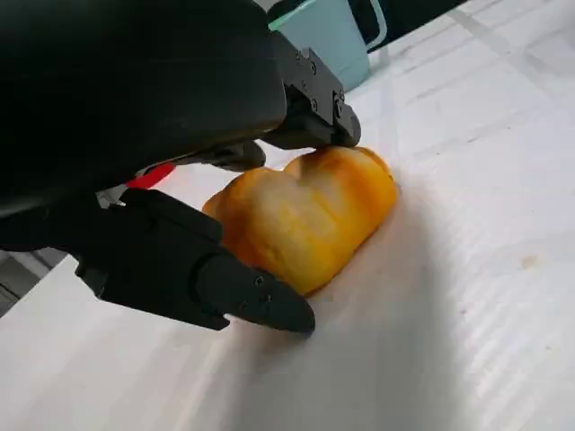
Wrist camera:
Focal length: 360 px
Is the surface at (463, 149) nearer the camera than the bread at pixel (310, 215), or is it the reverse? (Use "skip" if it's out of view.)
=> The bread at pixel (310, 215).
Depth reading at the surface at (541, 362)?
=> 84 mm.
